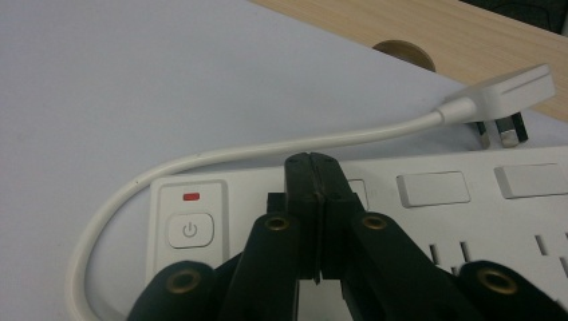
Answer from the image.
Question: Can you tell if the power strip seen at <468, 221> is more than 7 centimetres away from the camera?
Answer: Yes.

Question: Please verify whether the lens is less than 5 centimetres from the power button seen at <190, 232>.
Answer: No.

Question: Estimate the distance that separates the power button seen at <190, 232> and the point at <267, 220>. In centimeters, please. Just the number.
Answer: 5.5

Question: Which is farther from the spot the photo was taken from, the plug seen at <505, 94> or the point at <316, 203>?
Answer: plug seen at <505, 94>

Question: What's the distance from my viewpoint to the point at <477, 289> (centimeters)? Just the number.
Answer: 5.4

